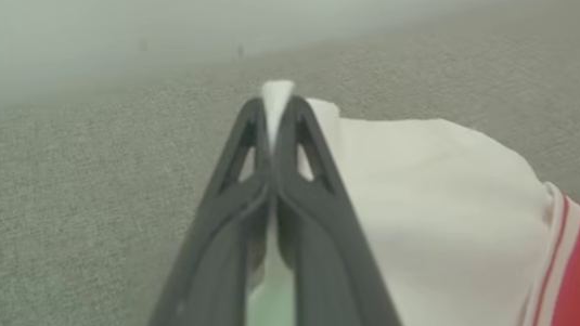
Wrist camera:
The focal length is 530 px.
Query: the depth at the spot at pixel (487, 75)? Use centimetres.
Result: Approx. 37.8 centimetres
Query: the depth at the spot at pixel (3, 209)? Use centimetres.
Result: Approx. 22.4 centimetres
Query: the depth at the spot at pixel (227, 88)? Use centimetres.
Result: Approx. 31.8 centimetres
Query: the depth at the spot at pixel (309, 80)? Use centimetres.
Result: Approx. 33.9 centimetres
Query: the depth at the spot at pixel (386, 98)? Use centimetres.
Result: Approx. 33.8 centimetres
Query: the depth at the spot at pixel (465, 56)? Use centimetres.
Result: Approx. 39.5 centimetres
